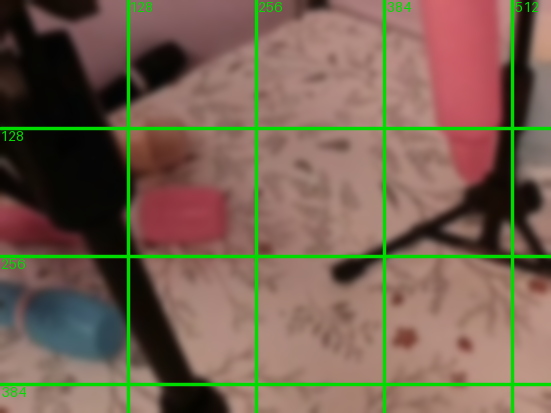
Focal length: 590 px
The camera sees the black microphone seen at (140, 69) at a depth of 66 centimeters.
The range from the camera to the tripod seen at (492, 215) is 36 centimeters.
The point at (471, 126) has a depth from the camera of 25 centimeters.
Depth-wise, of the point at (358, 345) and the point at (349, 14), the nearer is the point at (358, 345).
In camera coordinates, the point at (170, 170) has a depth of 52 centimeters.
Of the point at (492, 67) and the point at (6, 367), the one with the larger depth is the point at (6, 367).
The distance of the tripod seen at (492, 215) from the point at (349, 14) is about 47 centimeters.
